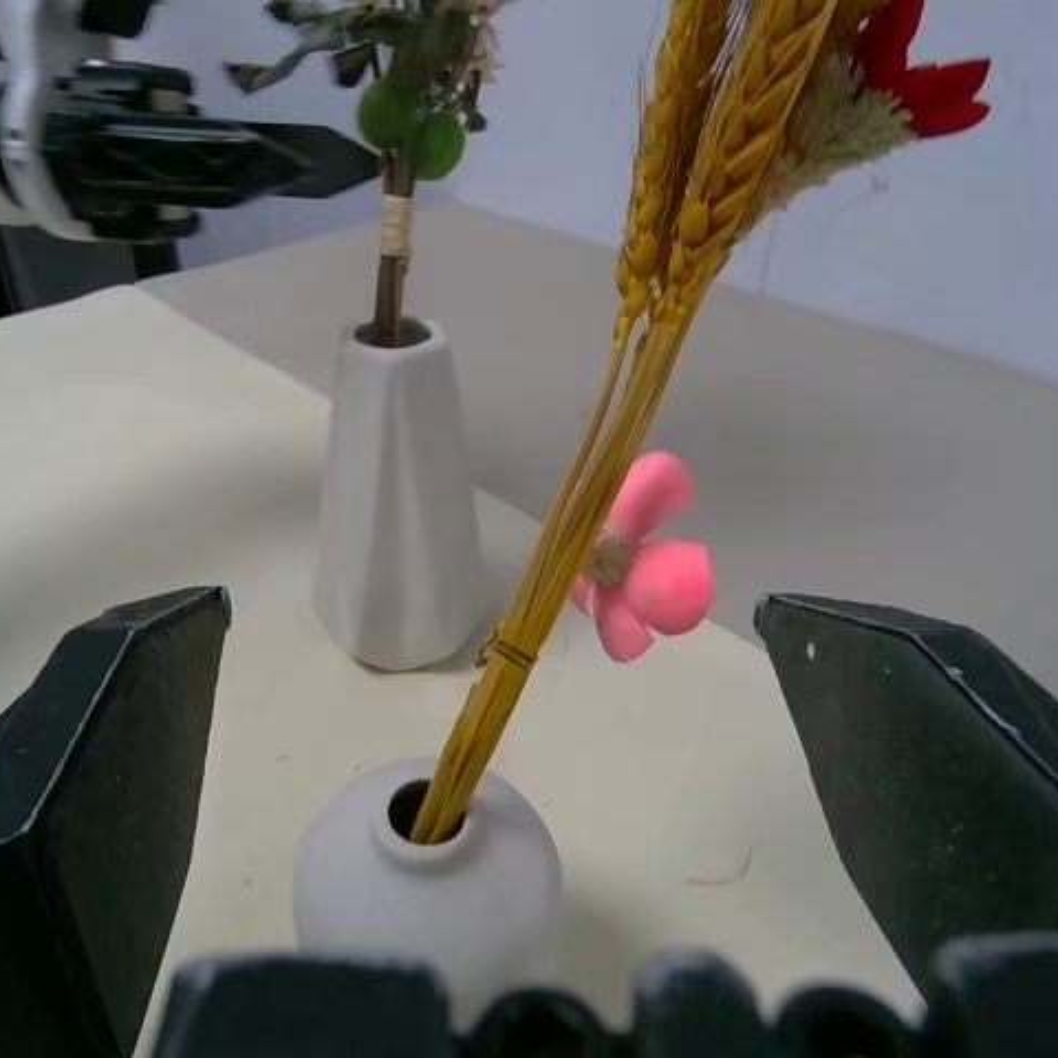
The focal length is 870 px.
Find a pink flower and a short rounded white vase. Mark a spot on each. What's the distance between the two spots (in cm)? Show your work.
Pink flower: pixel (642, 585), depth: about 18.5 cm
Short rounded white vase: pixel (466, 904), depth: about 19.9 cm
Difference across the image: about 8.3 cm
Depth difference = 19.9 - 18.5 = 1.4 cm
Total distance = sqrt(difference across the image^2 + depth difference^2) = sqrt(8.3^2 + 1.4^2) = 8.4 cm
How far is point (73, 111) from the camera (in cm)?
30.2
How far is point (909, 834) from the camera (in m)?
0.075
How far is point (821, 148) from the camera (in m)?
0.143
